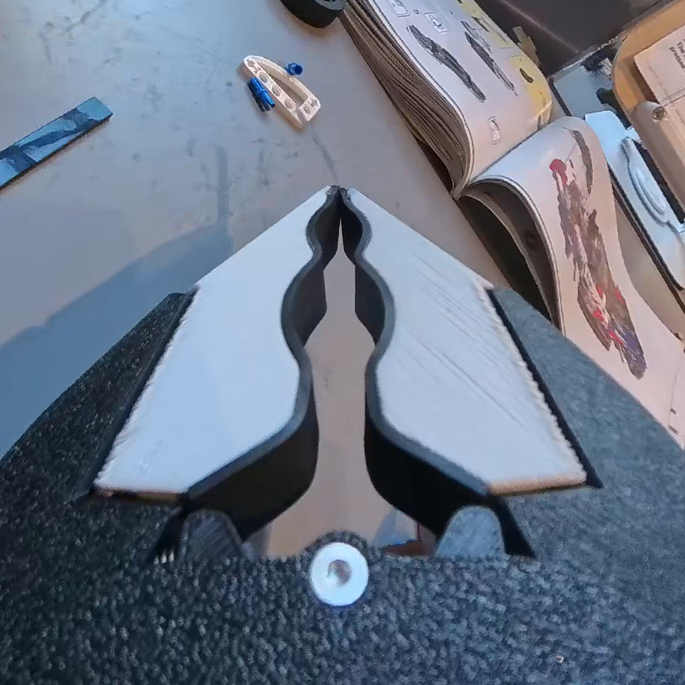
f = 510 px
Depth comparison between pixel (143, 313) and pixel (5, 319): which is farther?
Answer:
pixel (143, 313)
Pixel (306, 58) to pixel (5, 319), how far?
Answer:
7.6 inches
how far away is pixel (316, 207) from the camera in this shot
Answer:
4.7 inches
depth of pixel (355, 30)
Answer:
10.8 inches
